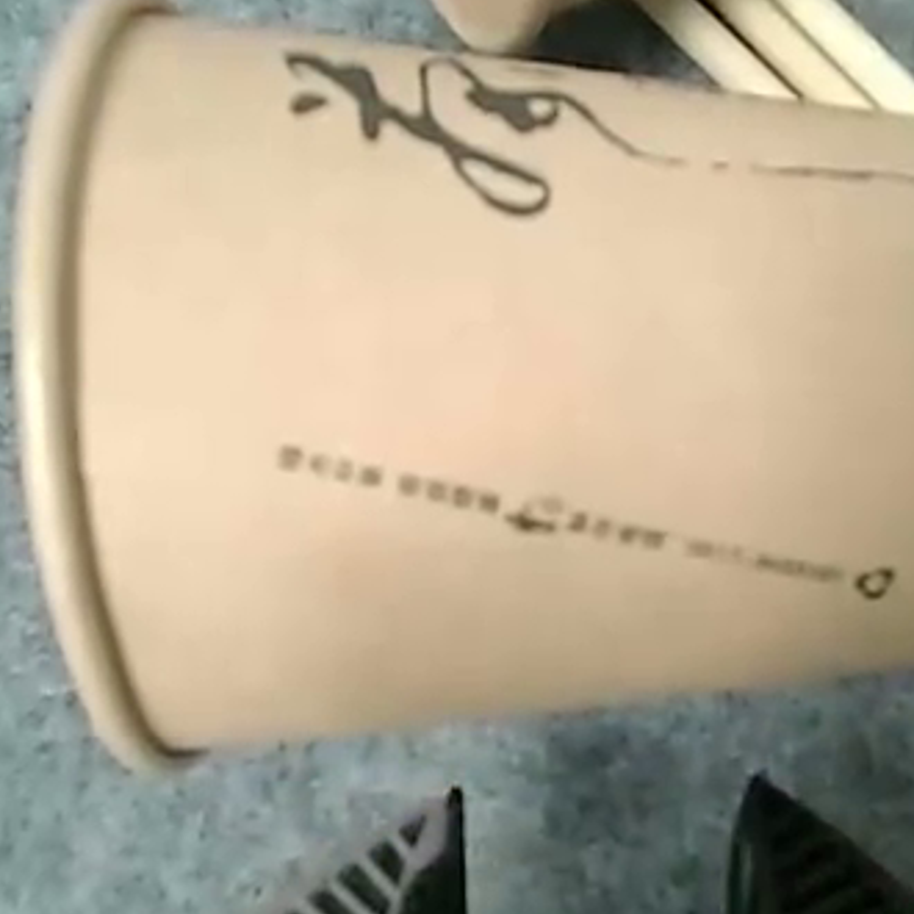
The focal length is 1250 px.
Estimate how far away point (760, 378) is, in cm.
9.3
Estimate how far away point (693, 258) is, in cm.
9.3
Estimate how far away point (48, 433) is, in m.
0.088
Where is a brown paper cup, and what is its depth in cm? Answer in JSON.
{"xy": [580, 397], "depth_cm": 9.1}
